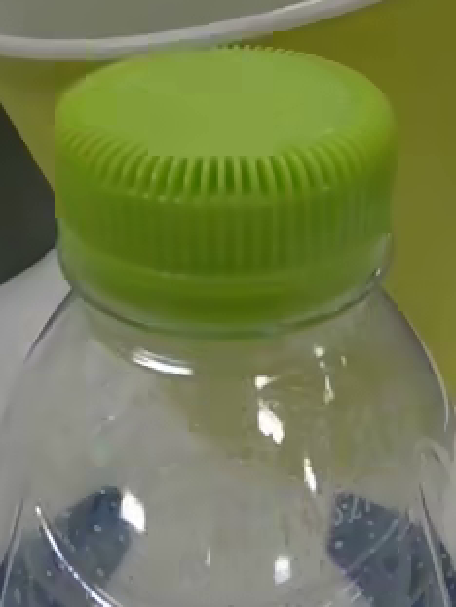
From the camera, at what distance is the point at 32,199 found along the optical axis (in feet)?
1.607

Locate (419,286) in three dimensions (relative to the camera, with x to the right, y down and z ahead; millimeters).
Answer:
(66, -6, 262)

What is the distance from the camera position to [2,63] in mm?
201

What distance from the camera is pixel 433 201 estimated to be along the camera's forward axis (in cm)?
23.4

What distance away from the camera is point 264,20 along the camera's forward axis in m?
0.170

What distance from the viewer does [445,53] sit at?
0.194m

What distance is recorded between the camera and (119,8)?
336 millimetres

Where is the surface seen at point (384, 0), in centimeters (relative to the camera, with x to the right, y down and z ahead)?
(3.5, -6.8, 17.0)

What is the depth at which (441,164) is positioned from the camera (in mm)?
225

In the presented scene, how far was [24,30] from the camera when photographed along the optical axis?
0.295 meters

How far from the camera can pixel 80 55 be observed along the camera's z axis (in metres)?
0.183

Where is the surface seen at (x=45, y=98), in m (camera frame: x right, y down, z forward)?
(-0.048, -0.055, 0.203)
